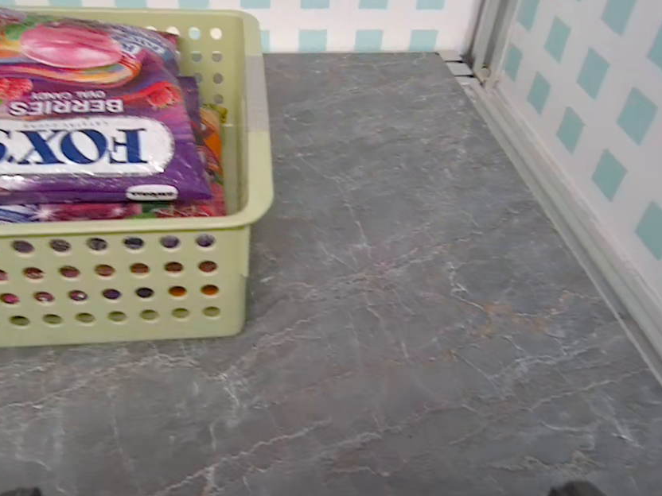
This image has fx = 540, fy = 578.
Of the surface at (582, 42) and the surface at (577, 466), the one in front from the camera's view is the surface at (577, 466).
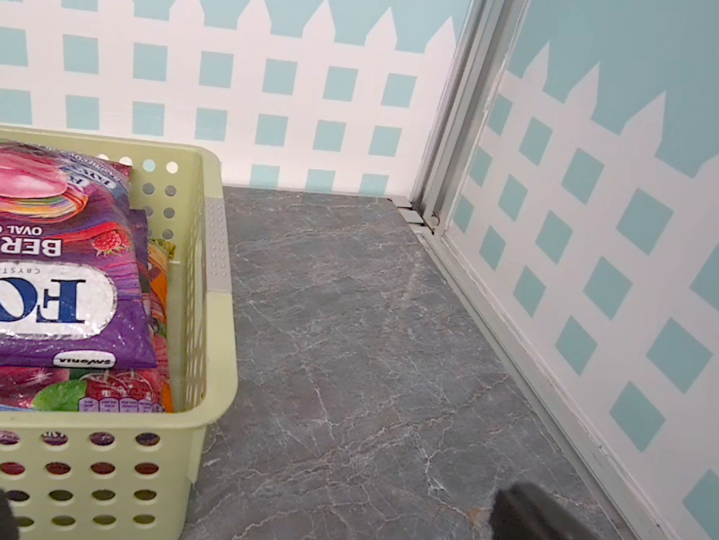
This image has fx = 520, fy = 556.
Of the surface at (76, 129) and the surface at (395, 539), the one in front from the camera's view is the surface at (395, 539).
